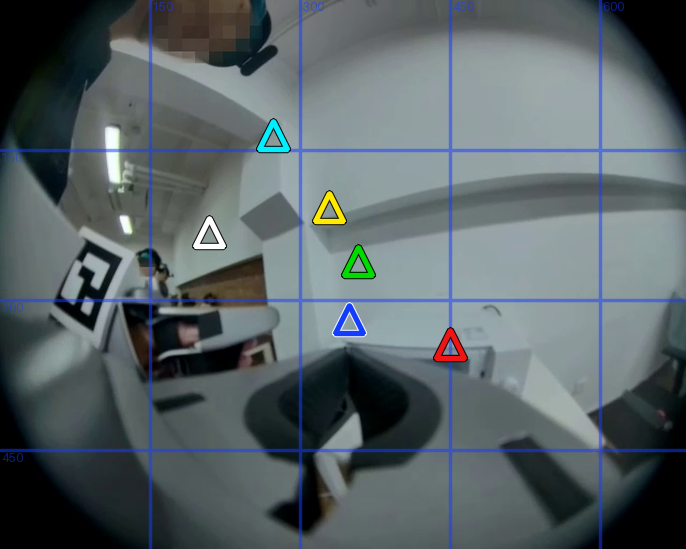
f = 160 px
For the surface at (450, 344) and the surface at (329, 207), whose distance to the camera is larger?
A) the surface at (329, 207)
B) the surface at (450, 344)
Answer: A
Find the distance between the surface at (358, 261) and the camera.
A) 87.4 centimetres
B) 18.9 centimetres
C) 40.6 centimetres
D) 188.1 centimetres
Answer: A
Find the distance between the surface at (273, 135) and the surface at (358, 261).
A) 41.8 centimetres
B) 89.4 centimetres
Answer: B
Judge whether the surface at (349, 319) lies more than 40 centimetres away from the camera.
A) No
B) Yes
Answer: B
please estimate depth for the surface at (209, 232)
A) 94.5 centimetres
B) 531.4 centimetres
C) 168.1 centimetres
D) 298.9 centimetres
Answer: C
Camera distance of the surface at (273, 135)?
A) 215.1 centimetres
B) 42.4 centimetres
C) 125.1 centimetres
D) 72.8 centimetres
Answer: D
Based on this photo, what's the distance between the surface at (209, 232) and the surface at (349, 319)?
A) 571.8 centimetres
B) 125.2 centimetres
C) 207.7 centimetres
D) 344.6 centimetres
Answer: C
